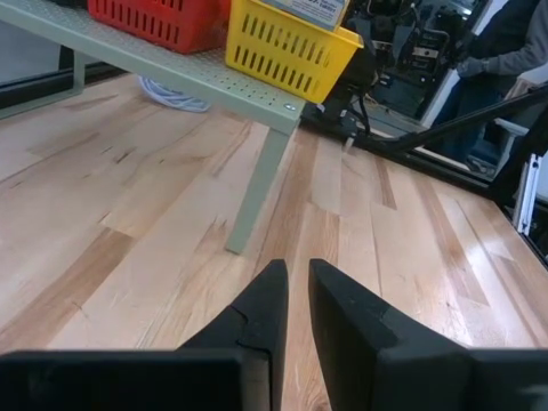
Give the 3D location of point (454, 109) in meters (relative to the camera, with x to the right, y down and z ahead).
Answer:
(1.033, -0.551, 2.123)

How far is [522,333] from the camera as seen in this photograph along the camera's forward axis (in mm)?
379

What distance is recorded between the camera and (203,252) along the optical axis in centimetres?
32.0

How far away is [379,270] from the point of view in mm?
390

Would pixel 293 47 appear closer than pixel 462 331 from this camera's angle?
Yes

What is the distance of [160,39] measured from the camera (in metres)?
0.302

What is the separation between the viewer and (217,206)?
39.0 centimetres

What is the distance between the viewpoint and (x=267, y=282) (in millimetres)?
87

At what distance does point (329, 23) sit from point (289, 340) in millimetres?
238

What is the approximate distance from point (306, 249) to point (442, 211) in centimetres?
31.7

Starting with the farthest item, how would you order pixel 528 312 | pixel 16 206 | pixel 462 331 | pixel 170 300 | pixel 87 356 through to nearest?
pixel 528 312
pixel 462 331
pixel 16 206
pixel 170 300
pixel 87 356

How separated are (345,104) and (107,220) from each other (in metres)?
0.505

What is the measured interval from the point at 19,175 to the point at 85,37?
0.146m

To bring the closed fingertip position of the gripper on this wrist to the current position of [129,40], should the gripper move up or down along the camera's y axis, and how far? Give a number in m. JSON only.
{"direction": "up", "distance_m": 0.150}

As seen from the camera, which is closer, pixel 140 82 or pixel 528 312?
pixel 528 312

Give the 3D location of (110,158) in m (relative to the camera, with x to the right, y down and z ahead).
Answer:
(-0.178, -0.051, 0.398)

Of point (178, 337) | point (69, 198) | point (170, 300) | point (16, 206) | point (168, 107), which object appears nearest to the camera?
point (178, 337)

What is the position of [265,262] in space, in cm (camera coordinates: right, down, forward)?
(-0.8, 5.2, 33.9)

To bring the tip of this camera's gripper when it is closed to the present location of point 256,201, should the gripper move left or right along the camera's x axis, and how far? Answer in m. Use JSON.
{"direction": "left", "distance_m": 0.023}

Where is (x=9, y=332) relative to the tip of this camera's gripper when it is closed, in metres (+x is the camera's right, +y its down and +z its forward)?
(-0.160, 0.053, 0.097)

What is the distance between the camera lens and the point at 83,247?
0.917 ft

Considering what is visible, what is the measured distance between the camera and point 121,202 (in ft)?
1.113

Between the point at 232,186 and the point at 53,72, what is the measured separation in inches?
12.24

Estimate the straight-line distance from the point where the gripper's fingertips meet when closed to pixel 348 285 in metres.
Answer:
0.026

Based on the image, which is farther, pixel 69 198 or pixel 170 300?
pixel 69 198

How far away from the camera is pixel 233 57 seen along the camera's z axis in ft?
1.024

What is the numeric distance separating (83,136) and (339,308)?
423mm
